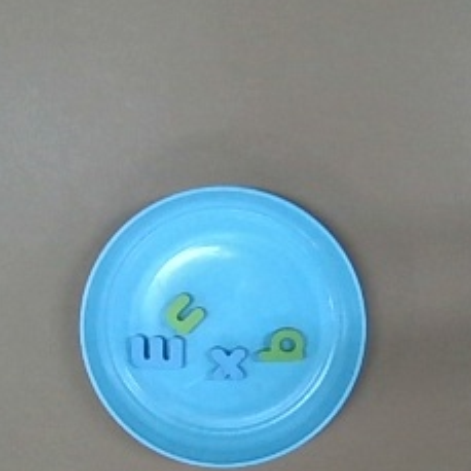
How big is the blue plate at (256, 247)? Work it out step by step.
Actual size ≈ 20.0 cm
Opposite edges: (81, 328), (367, 328)
Size in the image = 367 - 81 = 286 px
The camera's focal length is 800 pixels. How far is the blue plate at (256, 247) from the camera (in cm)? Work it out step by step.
Depth = focal length × actual size / size in the image = 800 × 20.0 / 286 = 55.9 cm
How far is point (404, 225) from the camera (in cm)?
57.7
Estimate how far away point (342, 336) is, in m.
0.57
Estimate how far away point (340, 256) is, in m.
0.55
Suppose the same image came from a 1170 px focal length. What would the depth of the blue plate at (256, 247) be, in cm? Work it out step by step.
Depth = focal length × actual size / size in the image = 1170 × 20.0 / 286 = 81.8 cm
